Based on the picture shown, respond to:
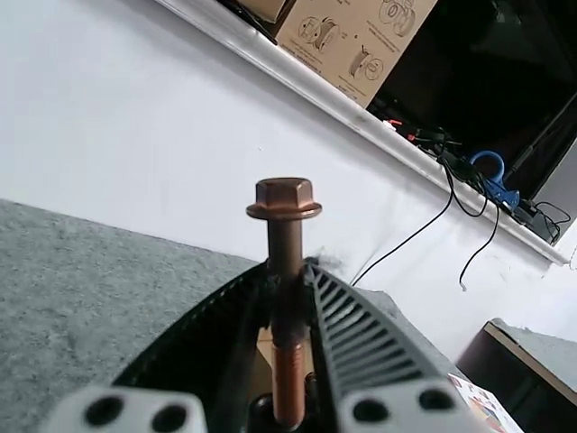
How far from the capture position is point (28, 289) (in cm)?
28.8

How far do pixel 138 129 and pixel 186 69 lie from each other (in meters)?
0.084

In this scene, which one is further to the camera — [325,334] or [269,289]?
[269,289]

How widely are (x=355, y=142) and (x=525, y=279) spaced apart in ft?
2.624

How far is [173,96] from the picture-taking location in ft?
1.486

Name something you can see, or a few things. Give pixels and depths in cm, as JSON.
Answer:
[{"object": "white wall", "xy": [135, 116], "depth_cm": 44.2}, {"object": "copper bolt", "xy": [285, 261], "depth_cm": 11.7}]

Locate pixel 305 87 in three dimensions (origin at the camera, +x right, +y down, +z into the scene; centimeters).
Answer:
(2.2, -17.3, 53.8)

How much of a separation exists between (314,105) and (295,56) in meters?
0.083

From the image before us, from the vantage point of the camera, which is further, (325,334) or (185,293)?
(185,293)

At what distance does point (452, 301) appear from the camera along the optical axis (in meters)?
1.012

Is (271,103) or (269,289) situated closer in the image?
(269,289)

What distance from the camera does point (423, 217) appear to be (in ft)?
2.714

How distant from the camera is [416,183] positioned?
764 mm

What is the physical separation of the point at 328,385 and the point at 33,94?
0.414m

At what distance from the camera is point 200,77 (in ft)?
1.503

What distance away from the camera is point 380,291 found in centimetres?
77.7

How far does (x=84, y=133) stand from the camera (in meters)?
0.422

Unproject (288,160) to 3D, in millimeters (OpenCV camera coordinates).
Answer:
(-1, -84, 590)
